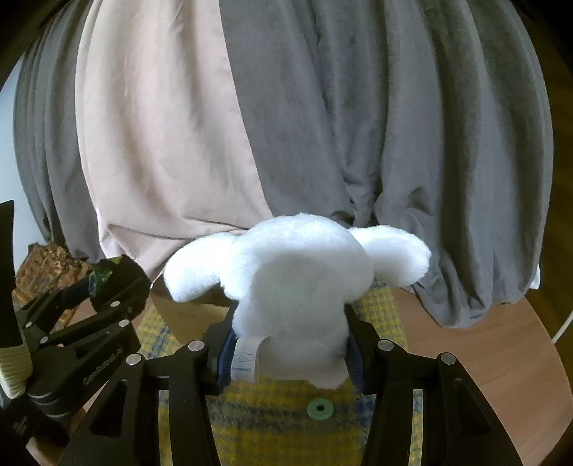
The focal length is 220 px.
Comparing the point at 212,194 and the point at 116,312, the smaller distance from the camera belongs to the point at 116,312.
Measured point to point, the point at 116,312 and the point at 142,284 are 53 mm apart.
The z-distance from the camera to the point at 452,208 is 359 mm.
